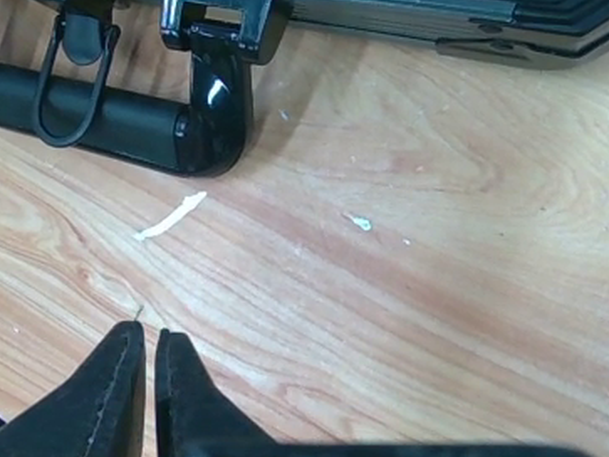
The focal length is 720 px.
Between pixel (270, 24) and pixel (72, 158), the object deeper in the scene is pixel (72, 158).
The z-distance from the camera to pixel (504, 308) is 0.231 m.
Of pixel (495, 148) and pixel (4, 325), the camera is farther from pixel (4, 325).
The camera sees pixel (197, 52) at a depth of 0.221 m.
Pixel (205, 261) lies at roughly 0.262 m from the camera.
